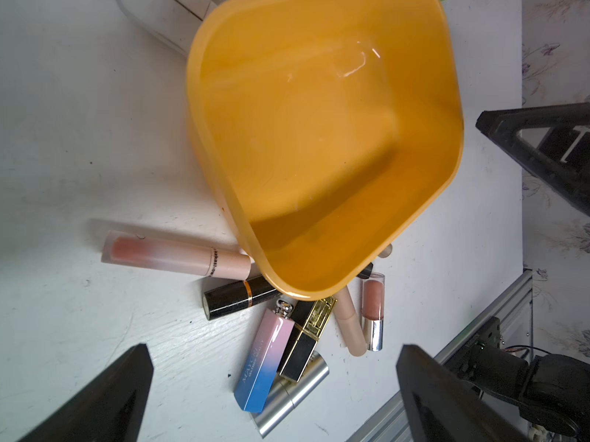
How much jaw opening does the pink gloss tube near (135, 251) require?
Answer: 1.8 cm
